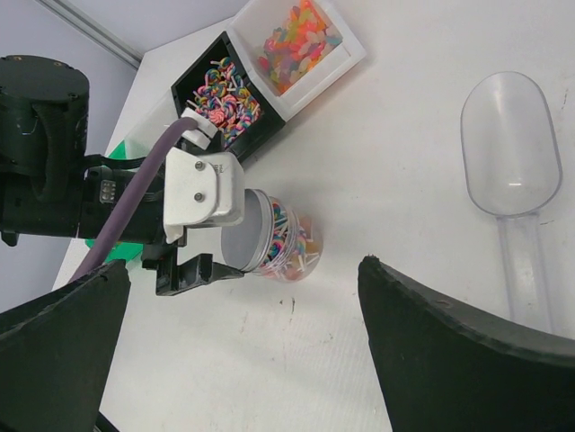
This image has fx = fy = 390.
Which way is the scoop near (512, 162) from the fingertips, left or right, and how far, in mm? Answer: About 207 mm right, I think.
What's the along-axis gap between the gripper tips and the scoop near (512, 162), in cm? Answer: Roughly 14.2 cm.
